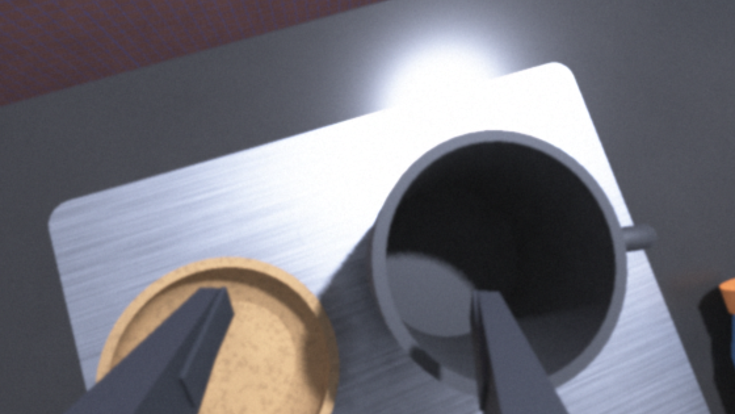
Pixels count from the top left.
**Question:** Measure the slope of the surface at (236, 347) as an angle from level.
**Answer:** 0 degrees.

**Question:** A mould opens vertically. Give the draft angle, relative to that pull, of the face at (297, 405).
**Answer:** 55 degrees.

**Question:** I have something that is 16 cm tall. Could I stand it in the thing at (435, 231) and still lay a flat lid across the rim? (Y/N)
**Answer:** N.

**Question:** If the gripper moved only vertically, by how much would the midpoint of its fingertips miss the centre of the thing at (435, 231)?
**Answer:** 5 cm.

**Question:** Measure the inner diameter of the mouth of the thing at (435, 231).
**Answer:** 8 cm.

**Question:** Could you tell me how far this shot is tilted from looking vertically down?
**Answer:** 8 degrees.

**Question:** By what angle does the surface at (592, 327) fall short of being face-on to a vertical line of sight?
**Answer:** 89 degrees.

